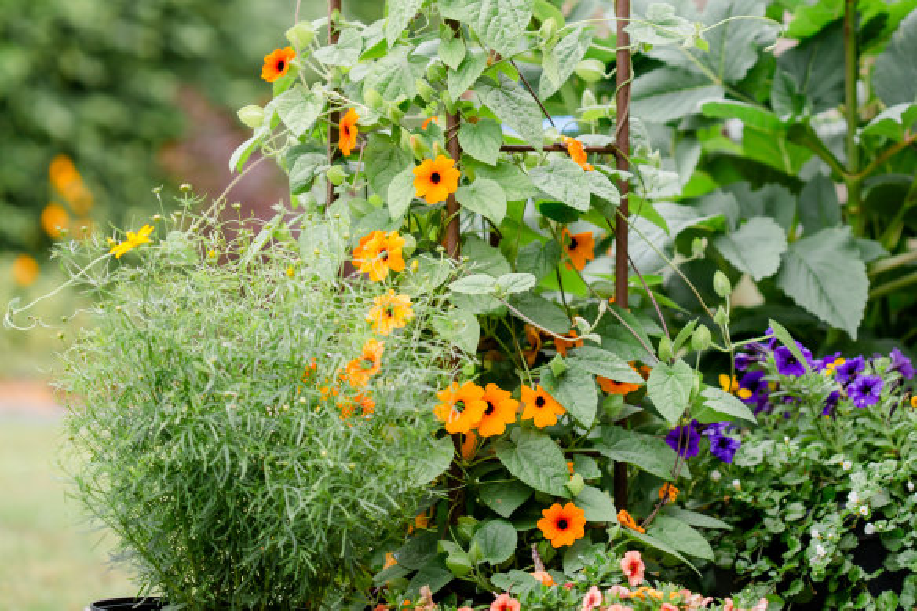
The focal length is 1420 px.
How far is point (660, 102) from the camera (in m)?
1.55
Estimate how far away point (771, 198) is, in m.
1.55
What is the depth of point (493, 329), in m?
1.19
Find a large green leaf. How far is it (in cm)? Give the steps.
Location: (826, 278)
Opposite edges: (804, 237), (856, 335)
Size in pixels = sqrt((856 - 804)^2 + (335 - 237)^2) = 111 px
True size ≈ 11.0 cm
Distance from the camera = focal length * true size / size in pixels = 1420 * 11.0 / 111 = 140.7 cm
